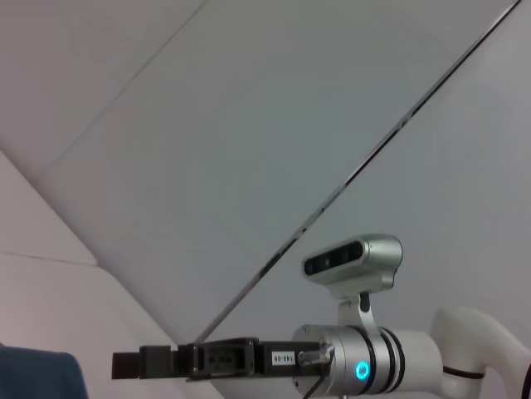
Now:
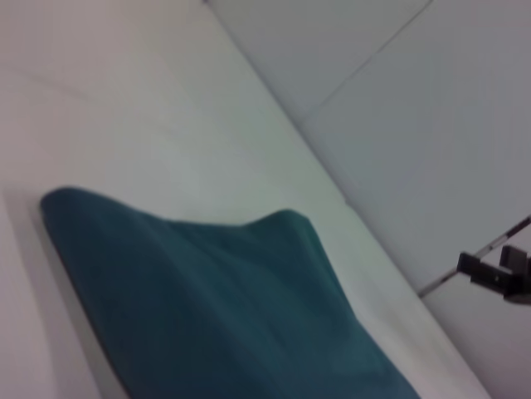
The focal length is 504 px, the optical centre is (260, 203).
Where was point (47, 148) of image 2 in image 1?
out of view
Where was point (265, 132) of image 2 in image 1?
out of view
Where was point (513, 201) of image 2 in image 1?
[262, 240]
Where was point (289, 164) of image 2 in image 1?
[15, 232]
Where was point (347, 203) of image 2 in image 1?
[101, 265]
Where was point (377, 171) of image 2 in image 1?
[130, 226]
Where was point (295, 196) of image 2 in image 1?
[16, 272]
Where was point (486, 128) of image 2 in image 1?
[228, 172]
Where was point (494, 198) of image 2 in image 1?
[244, 239]
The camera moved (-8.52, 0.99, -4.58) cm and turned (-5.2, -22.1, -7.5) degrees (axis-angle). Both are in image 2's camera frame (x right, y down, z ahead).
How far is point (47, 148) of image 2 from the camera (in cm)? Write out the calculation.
Same point in image 1: out of view, so can't triangulate
Depth by eye ≈ 31.9 cm
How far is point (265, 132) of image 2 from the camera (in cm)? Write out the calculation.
Same point in image 1: out of view, so can't triangulate
Depth by eye ≈ 76.2 cm
